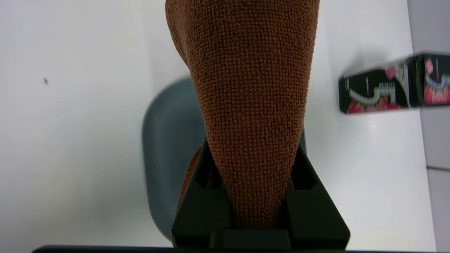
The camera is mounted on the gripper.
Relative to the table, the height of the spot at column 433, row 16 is 18 mm.
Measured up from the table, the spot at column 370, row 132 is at 0 mm.
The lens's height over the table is 202 mm.
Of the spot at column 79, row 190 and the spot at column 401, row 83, the spot at column 401, row 83 is higher.
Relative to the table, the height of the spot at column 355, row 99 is 25 mm.
